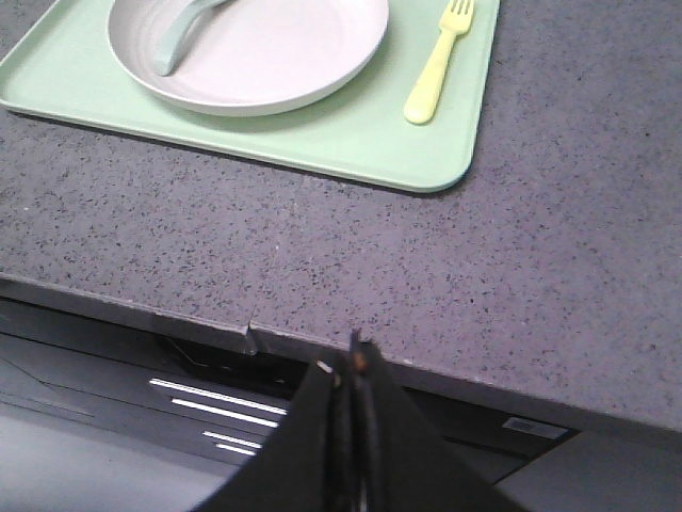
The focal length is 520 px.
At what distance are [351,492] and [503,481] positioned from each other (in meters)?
0.620

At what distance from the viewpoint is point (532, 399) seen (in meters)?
0.293

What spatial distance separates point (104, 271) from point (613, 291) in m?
0.314

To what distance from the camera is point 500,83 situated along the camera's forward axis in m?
0.419

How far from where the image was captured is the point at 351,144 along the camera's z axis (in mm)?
385

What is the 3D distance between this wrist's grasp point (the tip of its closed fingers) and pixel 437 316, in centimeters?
20.5

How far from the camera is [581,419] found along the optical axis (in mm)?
298

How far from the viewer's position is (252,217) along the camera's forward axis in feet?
1.162

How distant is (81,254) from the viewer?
34.0 centimetres

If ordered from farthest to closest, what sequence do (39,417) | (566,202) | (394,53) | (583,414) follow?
(39,417)
(394,53)
(566,202)
(583,414)

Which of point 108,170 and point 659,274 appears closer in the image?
point 659,274

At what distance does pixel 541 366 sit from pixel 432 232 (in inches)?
4.12

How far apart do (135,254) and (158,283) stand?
2.8 centimetres

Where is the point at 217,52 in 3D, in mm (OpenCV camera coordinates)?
(-99, -157, 435)

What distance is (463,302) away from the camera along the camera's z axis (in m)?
0.318

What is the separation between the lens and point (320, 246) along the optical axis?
0.341 m

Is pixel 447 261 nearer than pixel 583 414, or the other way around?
pixel 583 414

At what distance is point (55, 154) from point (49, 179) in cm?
2.4

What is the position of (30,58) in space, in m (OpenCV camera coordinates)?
(-0.254, -0.153, 0.437)

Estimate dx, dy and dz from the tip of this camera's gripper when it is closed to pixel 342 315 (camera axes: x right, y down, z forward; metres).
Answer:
(0.000, 0.011, 0.199)

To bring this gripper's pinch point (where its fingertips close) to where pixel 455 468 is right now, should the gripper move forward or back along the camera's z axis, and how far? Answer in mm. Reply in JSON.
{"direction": "back", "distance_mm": 47}

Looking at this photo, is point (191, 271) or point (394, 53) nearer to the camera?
point (191, 271)

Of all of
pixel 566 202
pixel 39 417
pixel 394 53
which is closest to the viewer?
pixel 566 202

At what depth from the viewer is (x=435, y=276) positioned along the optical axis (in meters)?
0.327

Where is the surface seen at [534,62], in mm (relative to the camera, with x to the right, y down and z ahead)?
(160, -147, 431)

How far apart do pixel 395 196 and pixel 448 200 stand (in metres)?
0.035

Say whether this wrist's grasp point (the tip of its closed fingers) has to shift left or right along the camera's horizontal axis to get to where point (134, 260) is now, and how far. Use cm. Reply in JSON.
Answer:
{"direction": "left", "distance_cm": 13.3}
